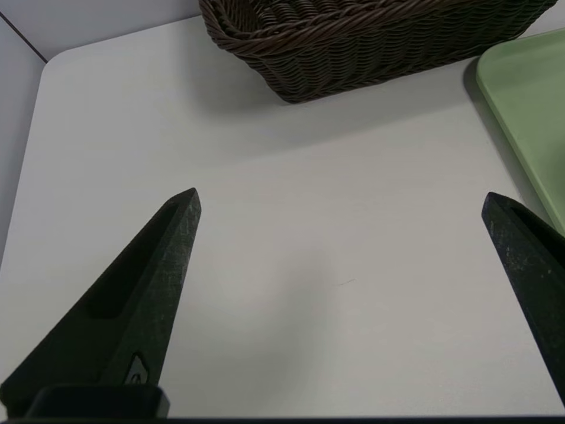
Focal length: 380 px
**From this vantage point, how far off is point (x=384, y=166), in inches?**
11.8 inches

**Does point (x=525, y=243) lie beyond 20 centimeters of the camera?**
No

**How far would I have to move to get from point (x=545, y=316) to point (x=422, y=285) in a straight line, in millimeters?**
171 millimeters

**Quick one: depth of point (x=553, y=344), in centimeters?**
8.3 centimeters

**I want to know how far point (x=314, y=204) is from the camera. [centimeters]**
29.9 centimeters

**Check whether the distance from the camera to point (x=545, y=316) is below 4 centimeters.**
No

